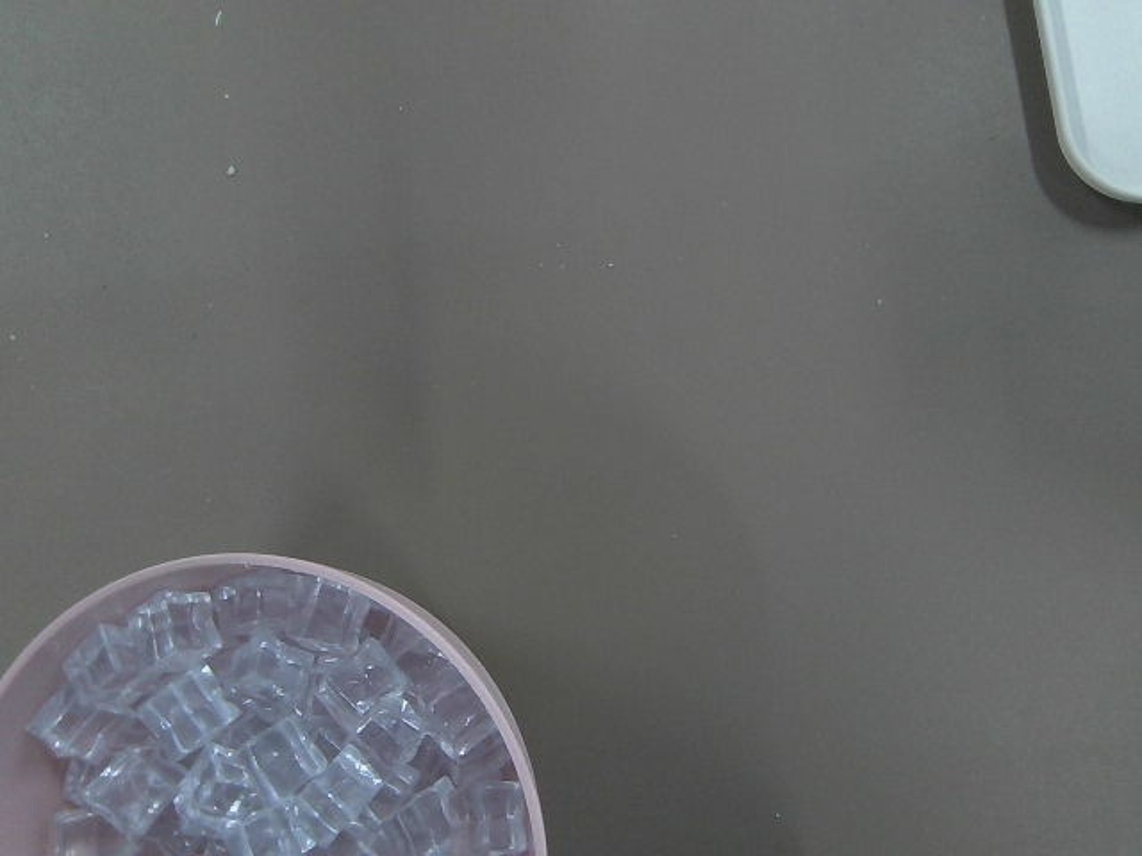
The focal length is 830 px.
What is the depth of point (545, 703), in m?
0.349
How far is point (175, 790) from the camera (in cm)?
29.6
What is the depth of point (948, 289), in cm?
34.4
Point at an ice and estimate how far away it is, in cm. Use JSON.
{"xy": [188, 712], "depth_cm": 29.6}
